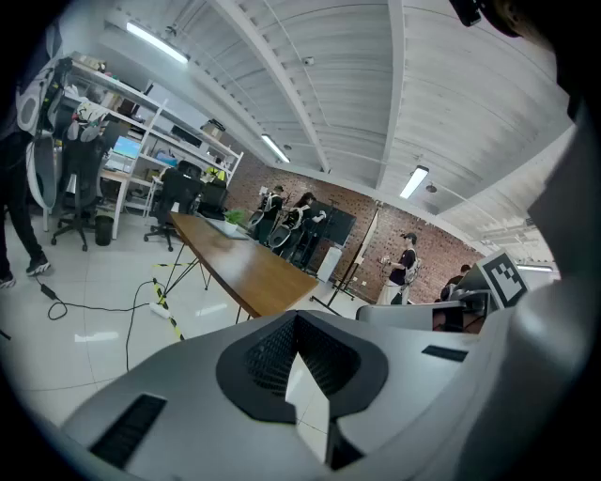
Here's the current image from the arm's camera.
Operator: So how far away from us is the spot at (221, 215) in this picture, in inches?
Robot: 107 in
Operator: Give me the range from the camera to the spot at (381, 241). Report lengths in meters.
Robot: 3.25 m
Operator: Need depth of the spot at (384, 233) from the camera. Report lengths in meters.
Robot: 3.25 m
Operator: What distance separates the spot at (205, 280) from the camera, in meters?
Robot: 1.41 m
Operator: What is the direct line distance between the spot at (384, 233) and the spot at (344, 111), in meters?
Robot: 2.83 m
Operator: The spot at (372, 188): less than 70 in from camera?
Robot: no
